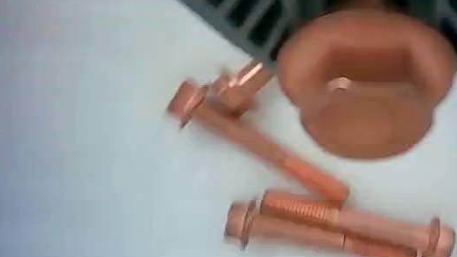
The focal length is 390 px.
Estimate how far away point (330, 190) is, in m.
0.304
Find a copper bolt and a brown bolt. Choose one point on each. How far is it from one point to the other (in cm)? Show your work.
Copper bolt: at (246, 224), depth ≈ 29.7 cm
Brown bolt: at (434, 239), depth ≈ 28.2 cm
Gap across the image ≈ 13.5 cm
Depth gap = 29.7 − 28.2 = 1.5 cm
Distance = √(gap across the image² + depth gap²) = √(13.5² + 1.5²) = 13.6 cm
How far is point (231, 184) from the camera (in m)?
0.323
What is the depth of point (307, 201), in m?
0.301
